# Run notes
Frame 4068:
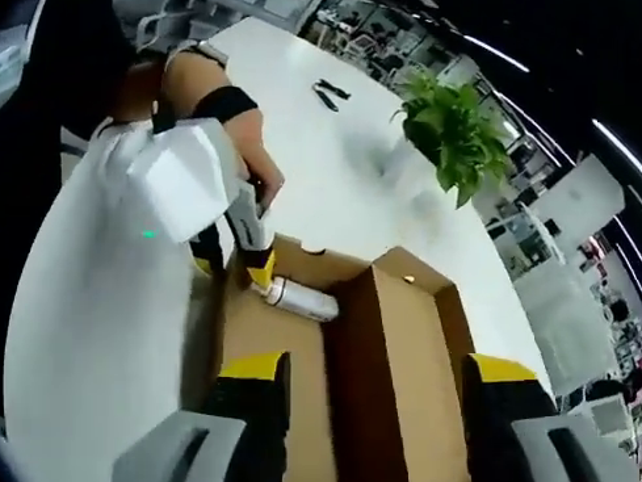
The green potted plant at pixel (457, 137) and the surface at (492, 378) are 0.580 m apart.
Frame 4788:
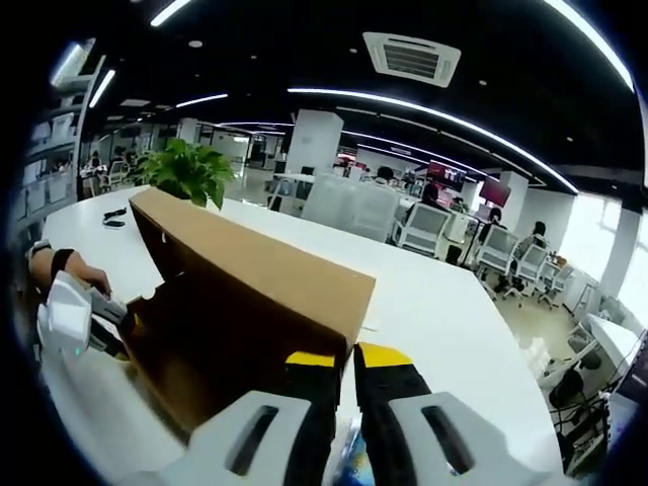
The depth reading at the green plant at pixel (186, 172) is 0.506 m.
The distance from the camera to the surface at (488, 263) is 2.283 m.
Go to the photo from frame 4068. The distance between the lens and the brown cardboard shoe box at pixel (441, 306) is 0.371 m.
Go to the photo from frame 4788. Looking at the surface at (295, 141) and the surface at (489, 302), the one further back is the surface at (295, 141).
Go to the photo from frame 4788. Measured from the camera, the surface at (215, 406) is 0.187 m away.
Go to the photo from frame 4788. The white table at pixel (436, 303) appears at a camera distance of 0.565 m.
